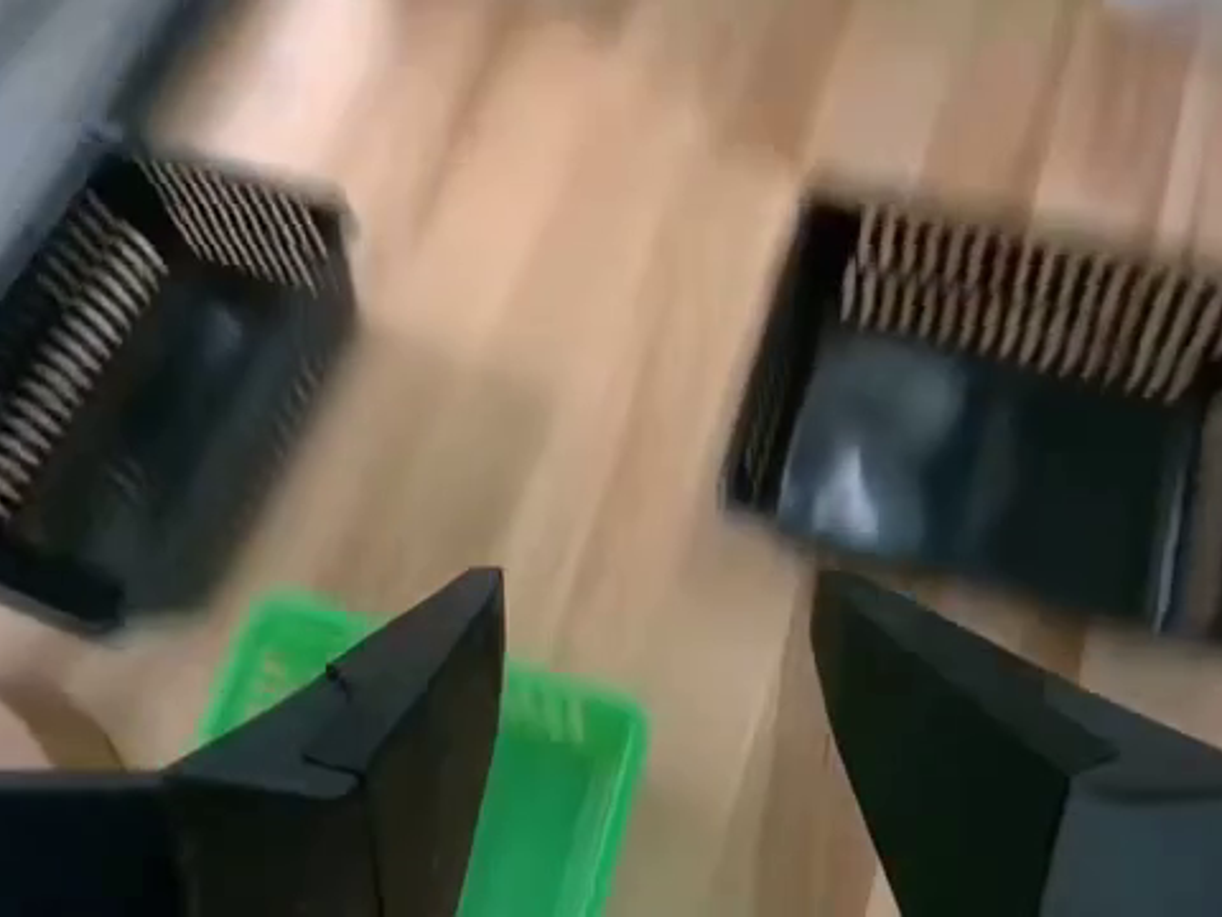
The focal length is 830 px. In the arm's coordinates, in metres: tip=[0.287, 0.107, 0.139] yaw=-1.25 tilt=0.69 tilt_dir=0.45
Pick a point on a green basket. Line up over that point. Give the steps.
Green basket: pixel (540, 745)
Going straight down, the gripper lands at: (684, 691)
Error right in the picture ≈ -0.044 m
Error up in the picture ≈ -0.015 m
Picture right, in the arm's axes = (cos(yaw), sin(yaw)) = (cos(-1.25), sin(-1.25)) = (0.315, -0.949)
Picture up, in the arm's axes = (-sin(yaw), cos(yaw)) = (0.949, 0.315)
Move = error right * picture right + error up * picture up = -0.044 * (0.315, -0.949) + (-0.015) * (0.949, 0.315) = (-0.028, 0.037) m
Goal = tip + move = (0.287, 0.107) + (-0.028, 0.037) = (0.259, 0.144) m
Length of the move = sqrt((-0.028)^2 + 0.037^2) = 0.046 m
Lined up to begin with (within 0.02 m)? 0.046 >= 0.02, so no
